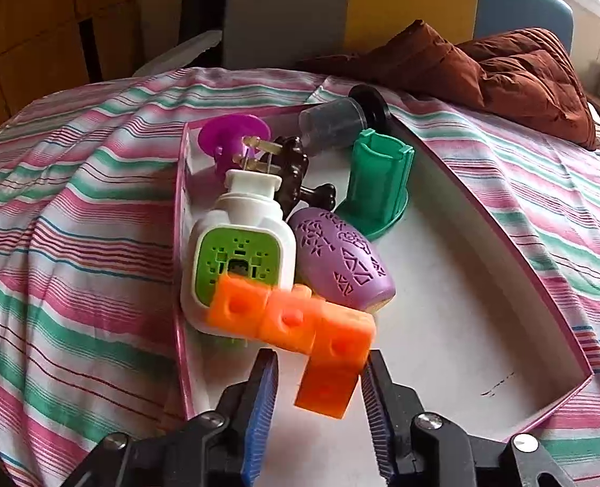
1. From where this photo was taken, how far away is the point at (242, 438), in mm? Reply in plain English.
That's 67 millimetres.
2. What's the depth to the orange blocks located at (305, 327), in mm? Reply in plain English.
Its depth is about 104 millimetres.
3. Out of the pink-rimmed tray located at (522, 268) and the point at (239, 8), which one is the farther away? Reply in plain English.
Farther: the point at (239, 8)
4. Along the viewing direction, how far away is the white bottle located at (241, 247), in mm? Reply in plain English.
That's 140 millimetres.
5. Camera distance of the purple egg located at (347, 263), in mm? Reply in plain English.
Roughly 158 millimetres.
